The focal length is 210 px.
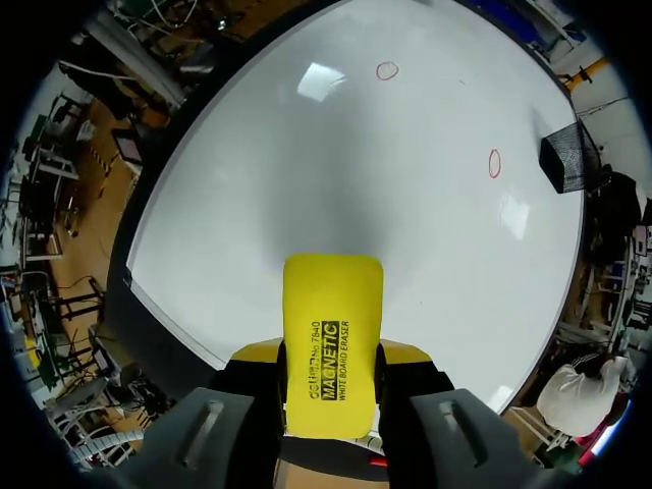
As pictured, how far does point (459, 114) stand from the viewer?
18.0 cm

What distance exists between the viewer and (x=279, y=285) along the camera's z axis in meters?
0.183

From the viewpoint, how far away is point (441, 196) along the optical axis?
0.182 m

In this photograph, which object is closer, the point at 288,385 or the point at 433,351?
the point at 288,385

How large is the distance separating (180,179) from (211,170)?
4.2 cm

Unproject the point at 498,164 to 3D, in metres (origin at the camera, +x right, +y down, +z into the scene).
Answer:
(0.197, -0.100, 0.181)

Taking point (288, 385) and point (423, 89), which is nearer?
point (288, 385)

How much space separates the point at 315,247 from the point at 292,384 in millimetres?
119

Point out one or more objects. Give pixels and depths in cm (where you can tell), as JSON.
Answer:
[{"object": "holder", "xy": [569, 156]}, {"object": "eraser", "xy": [330, 341], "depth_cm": 8.6}]

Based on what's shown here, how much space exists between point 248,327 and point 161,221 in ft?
0.492

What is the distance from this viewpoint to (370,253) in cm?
18.3

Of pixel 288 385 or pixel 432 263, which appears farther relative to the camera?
pixel 432 263

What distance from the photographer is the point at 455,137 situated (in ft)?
0.593

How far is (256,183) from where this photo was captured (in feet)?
0.594

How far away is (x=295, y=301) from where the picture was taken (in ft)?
0.291

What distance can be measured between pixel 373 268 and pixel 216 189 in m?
0.169

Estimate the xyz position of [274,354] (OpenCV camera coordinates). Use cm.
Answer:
(-2.4, 4.4, 8.0)

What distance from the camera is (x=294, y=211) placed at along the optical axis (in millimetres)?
182
